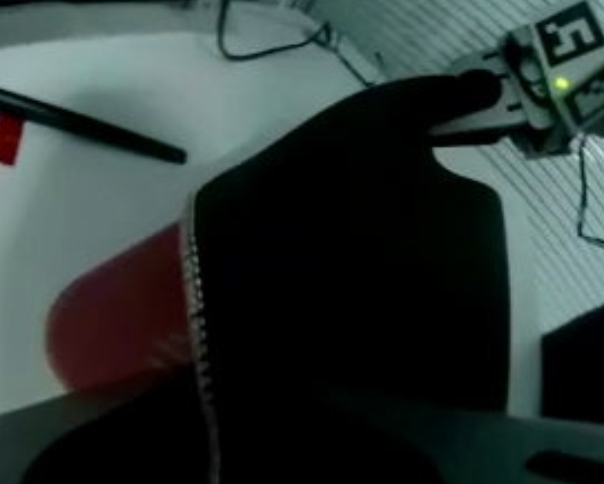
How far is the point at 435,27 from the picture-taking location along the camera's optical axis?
1.949 feet

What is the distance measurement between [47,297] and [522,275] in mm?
564

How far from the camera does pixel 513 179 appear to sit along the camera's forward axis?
69.1 cm

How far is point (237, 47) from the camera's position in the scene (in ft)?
1.145

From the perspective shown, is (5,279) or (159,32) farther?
(159,32)

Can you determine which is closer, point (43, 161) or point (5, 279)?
point (5, 279)

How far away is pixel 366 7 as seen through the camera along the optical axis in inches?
24.24

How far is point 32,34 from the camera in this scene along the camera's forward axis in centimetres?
17.4

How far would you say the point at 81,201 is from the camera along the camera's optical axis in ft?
0.473

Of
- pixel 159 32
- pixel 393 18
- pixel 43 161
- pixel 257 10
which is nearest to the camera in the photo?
pixel 43 161

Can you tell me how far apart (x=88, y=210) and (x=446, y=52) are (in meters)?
0.714

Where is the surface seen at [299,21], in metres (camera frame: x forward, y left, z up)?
(0.580, -0.014, 0.426)

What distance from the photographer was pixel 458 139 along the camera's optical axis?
1.043 ft

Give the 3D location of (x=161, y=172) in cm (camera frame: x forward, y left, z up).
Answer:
(18.6, 8.3, 4.1)

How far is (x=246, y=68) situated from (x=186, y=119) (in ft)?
0.476

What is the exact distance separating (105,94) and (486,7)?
2.279 ft

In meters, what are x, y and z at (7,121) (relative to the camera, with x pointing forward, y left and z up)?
(0.130, 0.158, 0.064)

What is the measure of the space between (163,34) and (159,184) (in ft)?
0.684

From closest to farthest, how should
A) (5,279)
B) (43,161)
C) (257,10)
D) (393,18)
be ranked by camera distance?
(5,279) < (43,161) < (257,10) < (393,18)

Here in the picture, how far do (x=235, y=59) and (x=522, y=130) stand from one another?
0.293 metres

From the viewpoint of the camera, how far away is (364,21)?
63.3 centimetres

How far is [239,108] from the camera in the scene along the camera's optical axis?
0.277 meters

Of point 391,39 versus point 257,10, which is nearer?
point 257,10
